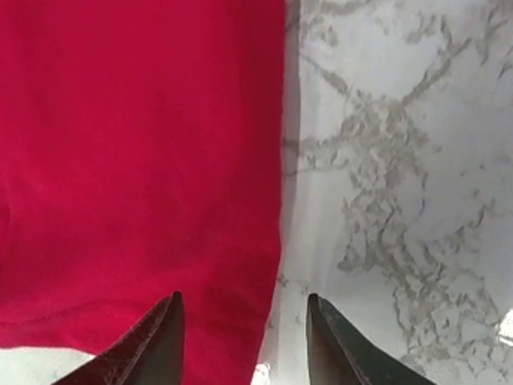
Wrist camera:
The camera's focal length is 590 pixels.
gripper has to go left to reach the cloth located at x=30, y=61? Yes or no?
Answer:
yes
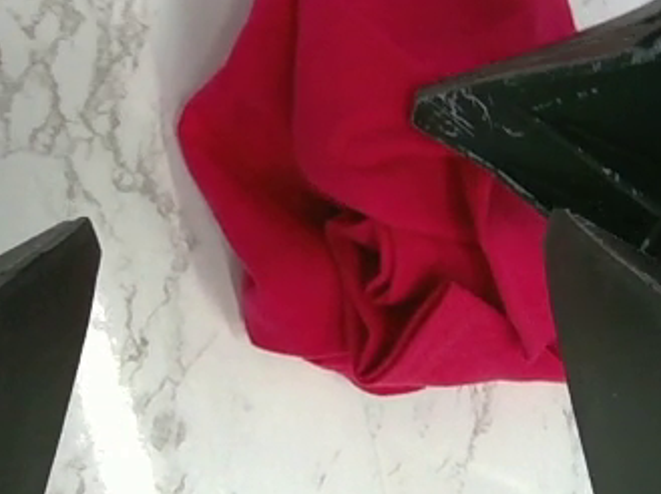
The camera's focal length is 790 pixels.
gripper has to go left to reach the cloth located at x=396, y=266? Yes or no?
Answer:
no
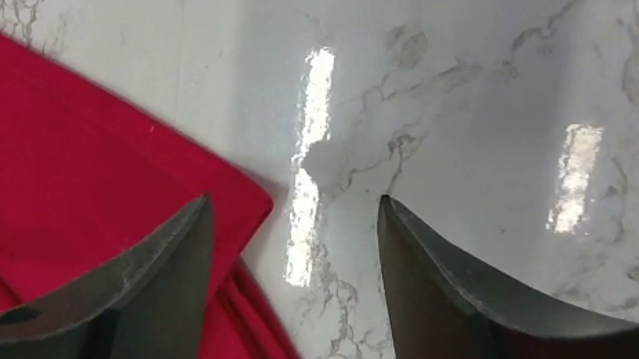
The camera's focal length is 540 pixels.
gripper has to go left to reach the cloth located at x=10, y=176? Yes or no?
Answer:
yes
